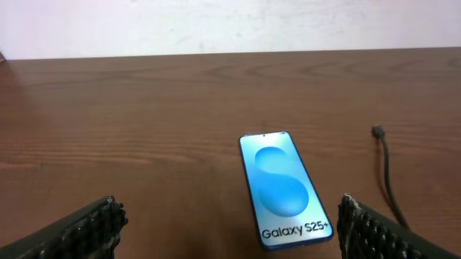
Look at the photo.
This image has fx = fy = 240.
From this photo, how wide is the phone? Roughly is fine. Say it as you would aloud. seventy-two millimetres
Camera-to-phone range? Roughly is fine. Say it as you would aloud. two hundred thirty-four millimetres
